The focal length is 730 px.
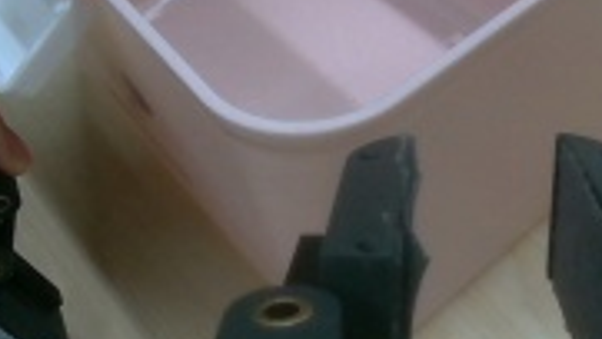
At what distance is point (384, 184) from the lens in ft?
0.293

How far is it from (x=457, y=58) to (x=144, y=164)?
187mm

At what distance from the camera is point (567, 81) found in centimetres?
18.0

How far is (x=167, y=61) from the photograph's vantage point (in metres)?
0.147

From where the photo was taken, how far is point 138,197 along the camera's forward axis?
0.955 feet

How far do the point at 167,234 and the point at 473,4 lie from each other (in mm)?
162

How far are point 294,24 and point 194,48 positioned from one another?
0.045 metres

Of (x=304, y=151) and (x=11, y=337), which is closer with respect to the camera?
(x=304, y=151)

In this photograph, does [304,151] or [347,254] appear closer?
[347,254]

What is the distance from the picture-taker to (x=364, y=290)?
75 mm

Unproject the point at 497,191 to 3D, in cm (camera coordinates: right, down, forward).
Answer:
(5.6, 0.6, 19.9)

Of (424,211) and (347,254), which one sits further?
(424,211)

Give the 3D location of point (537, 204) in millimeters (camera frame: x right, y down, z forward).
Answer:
(78, 12, 232)

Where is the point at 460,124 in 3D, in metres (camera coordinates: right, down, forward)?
(0.035, -0.010, 0.156)

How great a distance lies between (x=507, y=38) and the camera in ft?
0.474

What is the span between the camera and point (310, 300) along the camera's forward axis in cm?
7.2

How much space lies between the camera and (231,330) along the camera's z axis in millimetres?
69

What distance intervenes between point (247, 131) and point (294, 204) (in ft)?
0.078

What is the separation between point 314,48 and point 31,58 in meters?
0.155

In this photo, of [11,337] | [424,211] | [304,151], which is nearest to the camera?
[304,151]

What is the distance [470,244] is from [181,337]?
105mm

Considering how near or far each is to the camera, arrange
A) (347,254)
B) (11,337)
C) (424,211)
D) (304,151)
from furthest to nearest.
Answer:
1. (11,337)
2. (424,211)
3. (304,151)
4. (347,254)

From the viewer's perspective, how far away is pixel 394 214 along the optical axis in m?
0.083
